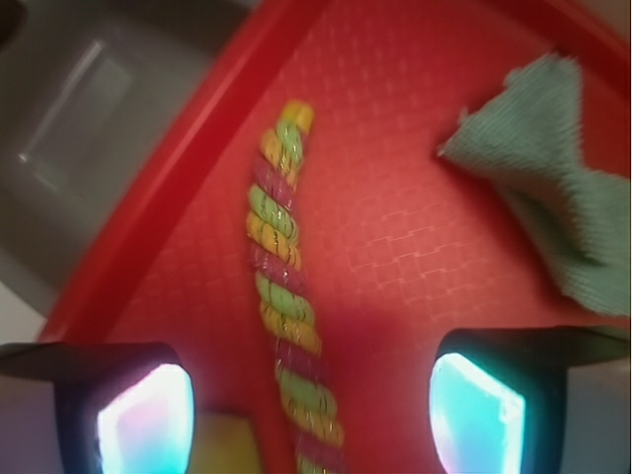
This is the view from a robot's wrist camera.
[request] Compute the depth of the spot at pixel (291, 297) in camera coordinates. Measure in cm. Roughly is fine.
[reply] around 11 cm
[request] Say how far the spot at pixel (573, 74) is from the spot at pixel (453, 285). Measure in cm. Roughly is fine.
[reply] around 8 cm
[request] does the spot at pixel (302, 20) exceed 9.5 cm in distance from the camera
Answer yes or no.
[reply] yes
[request] closer to camera: the spot at pixel (556, 154) or the spot at pixel (453, 285)?
[reply] the spot at pixel (556, 154)
[request] Can you tell how far the spot at pixel (305, 214) is from the camera in cm? Roughly is fine.
[reply] around 13 cm
